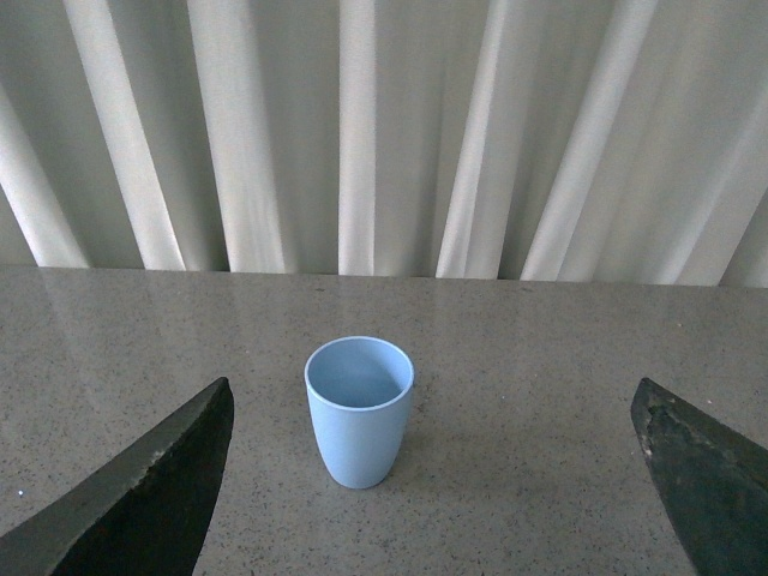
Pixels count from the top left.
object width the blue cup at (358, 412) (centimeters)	7.0
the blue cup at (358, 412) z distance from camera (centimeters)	31.1
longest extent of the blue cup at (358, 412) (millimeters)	119
